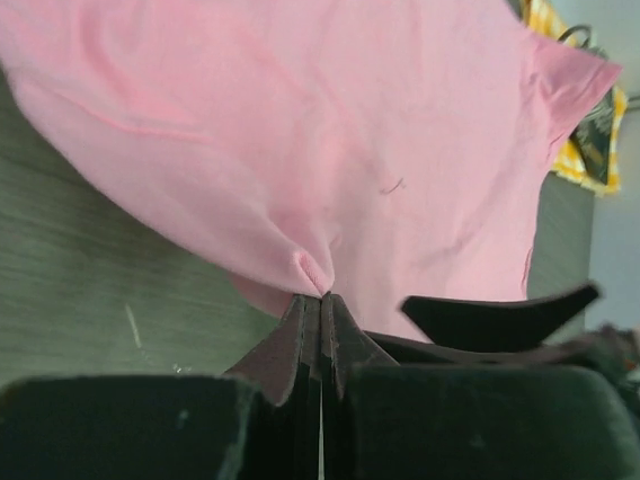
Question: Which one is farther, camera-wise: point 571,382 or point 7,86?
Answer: point 7,86

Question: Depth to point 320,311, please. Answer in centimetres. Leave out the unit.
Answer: 11.8

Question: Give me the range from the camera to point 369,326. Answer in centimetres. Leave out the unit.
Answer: 36.1

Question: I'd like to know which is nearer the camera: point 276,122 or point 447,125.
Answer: point 276,122

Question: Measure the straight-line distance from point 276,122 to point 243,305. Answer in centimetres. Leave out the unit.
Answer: 12.4

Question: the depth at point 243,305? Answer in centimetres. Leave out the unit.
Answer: 28.0

